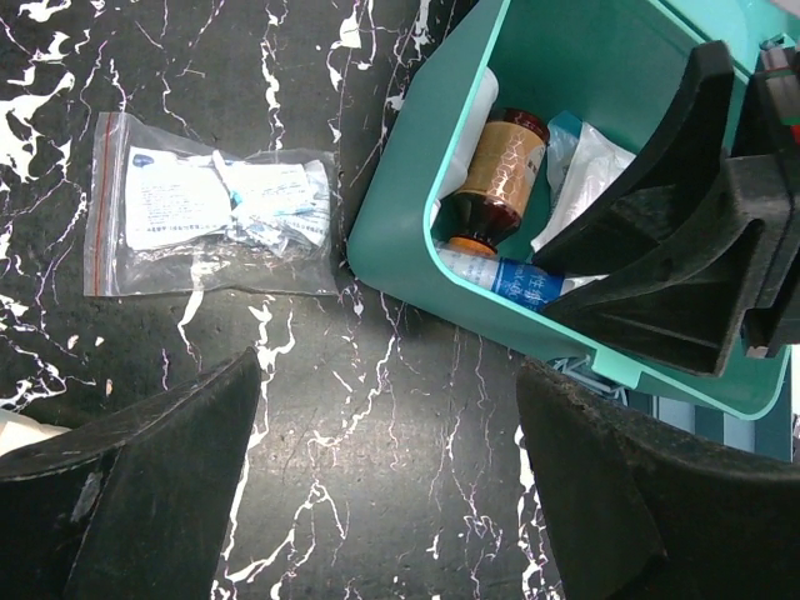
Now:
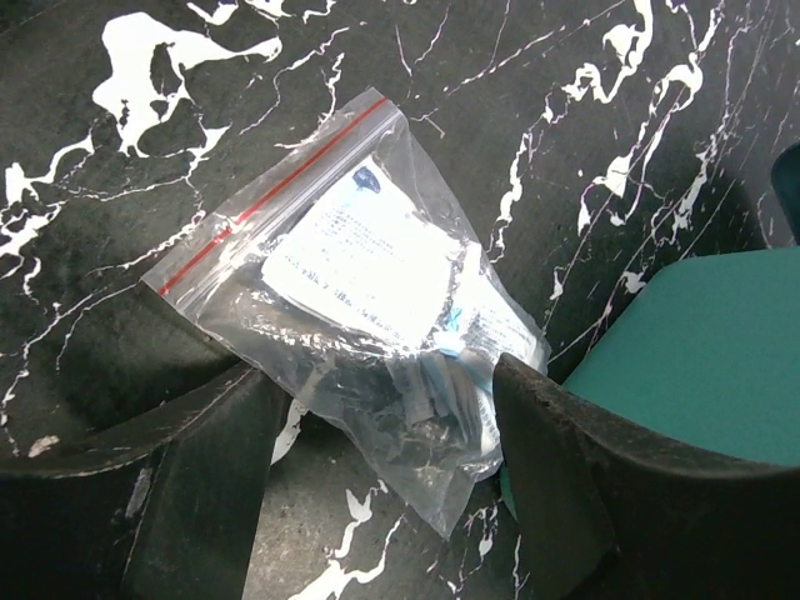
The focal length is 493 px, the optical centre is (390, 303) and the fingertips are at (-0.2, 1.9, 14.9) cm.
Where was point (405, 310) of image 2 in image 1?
[209, 209]
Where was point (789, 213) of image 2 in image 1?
out of view
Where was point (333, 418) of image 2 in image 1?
[219, 284]
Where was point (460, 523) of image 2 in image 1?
[334, 300]
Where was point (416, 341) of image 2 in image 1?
[228, 220]
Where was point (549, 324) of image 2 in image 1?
[341, 159]
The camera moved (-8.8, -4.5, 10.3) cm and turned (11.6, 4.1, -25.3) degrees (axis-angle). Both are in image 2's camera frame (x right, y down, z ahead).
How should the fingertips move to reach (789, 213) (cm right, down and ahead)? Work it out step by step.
Match in image 1: out of view, so can't triangulate
Depth ≈ 25.6 cm
Right of the camera ≈ 21.1 cm
Down from the camera ≈ -4.8 cm
From the fingertips = (right, down, depth) - fingertips = (21.1, -4.8, 25.6) - (-0.2, 1.9, 14.9) = (21.3, -6.7, 10.7) cm
Between the fingers? no
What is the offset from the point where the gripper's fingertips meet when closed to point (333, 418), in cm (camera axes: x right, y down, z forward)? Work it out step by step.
Match in image 1: (219, 284)
Lens distortion: small
Corrected for the turn = (219, 284) rotated by (-11.6, -4.1, 25.3) degrees = (183, 301)
Shift in x = 183 - 333 = -150 px
Pixels from centre = 183 - 390 = -207 px
Depth = (focal length * move right - pixels from centre * move ahead) / shift = (493 * (-8.8) - (-207) * 10.3) / (-150) = (-4338.4 - (-2132.1)) / (-150) = -2206.3 / (-150) = 14.7 cm
Right of the camera = (x - centre x) * depth / focal length = (333 - 390) * 14.7 / 493 = -1.7 cm
Down from the camera = (y - centre y) * depth / focal length = (418 - 303) * 14.7 / 493 = 3.4 cm
From the fingertips = (right, down, depth) - fingertips = (-1.7, 3.4, 14.7) - (-0.2, 1.9, 14.9) = (-1.5, 1.5, -0.2) cm
Between the fingers? yes
